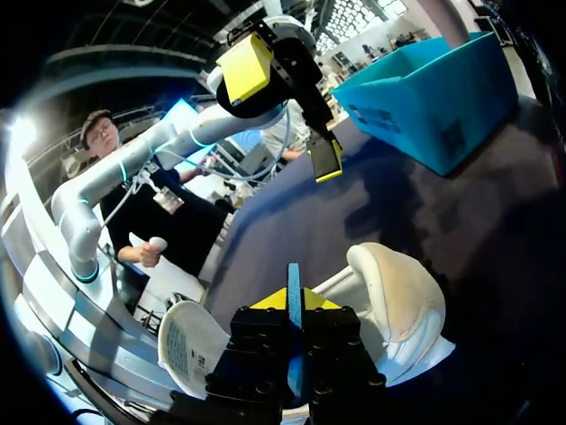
[request] Taking pixel x=363, y=210 as the closer one, how much farther is pixel x=379, y=130? (in centimeters) Roughly is fine. Digits only.
[reply] 4
[request] What depth would a depth sensor at the camera report for pixel x=374, y=264? (in centimeters) Roughly is fine. Digits only.
[reply] 7
[request] need distance pixel x=235, y=191 to pixel x=179, y=111
(in centimeters) Roughly is fine. Digits only.
[reply] 269
